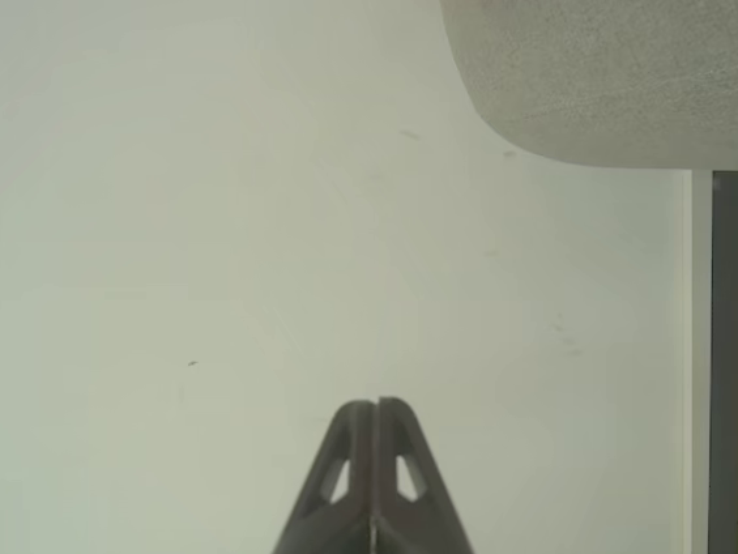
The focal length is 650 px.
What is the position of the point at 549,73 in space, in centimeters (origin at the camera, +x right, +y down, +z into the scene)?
(8.3, -9.1, 31.0)

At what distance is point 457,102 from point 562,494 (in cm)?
42.0

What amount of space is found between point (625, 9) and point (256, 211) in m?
0.412

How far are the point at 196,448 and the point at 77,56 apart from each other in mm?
354

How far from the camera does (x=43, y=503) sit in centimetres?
61.0

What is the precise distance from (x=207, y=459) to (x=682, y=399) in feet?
1.685

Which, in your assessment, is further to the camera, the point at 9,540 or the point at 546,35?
the point at 9,540

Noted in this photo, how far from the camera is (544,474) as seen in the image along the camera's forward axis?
26.26 inches

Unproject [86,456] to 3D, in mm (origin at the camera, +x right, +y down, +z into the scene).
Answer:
(-273, 173, 609)

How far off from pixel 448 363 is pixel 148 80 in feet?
1.203

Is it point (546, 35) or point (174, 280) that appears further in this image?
point (174, 280)

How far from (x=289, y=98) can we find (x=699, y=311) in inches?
18.30

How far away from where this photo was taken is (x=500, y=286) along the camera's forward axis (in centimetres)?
63.8

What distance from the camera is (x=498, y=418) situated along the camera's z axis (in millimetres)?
653

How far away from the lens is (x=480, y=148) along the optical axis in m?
0.621

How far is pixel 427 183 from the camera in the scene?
0.619 m

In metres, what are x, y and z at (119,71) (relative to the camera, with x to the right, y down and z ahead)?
(-0.205, -0.167, 0.579)

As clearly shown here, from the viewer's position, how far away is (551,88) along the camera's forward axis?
1.025 feet

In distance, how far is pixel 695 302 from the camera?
0.666 m

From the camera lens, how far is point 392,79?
60.6 cm

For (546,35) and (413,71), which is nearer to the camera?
(546,35)
